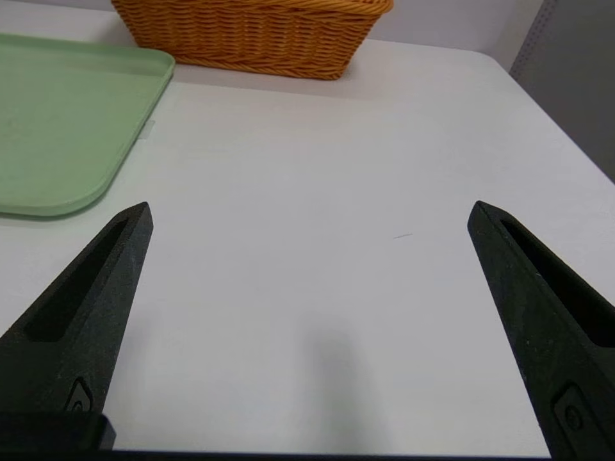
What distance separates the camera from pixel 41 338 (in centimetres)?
7.2

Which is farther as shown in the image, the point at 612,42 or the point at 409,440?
the point at 612,42

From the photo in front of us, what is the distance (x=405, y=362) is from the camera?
0.206m

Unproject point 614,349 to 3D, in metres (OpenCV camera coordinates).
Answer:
(0.052, 0.020, 0.075)

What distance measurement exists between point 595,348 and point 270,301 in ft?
0.533

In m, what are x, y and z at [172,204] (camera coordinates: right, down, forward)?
(-0.090, -0.017, 0.268)

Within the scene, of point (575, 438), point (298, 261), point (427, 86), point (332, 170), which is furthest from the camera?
point (427, 86)

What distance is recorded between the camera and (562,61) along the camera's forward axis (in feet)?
2.215

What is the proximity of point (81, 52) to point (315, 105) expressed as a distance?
255mm

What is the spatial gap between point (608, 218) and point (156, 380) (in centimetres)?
33.4

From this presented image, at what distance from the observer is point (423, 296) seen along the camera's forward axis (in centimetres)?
24.0

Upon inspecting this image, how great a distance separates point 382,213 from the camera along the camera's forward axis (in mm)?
292

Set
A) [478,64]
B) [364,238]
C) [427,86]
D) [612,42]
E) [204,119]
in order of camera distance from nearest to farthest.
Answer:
1. [364,238]
2. [204,119]
3. [427,86]
4. [478,64]
5. [612,42]

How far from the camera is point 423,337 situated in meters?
0.219

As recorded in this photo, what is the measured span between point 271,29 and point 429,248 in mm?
271

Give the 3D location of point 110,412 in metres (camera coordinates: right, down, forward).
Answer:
(-0.082, 0.076, 0.165)

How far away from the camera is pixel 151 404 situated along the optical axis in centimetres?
17.0

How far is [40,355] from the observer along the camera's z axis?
0.064 meters

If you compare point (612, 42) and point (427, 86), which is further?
point (612, 42)

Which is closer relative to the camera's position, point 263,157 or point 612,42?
point 263,157

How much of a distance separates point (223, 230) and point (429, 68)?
38.8 centimetres

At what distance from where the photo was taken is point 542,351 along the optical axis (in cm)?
8.6

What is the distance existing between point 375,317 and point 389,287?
0.025m
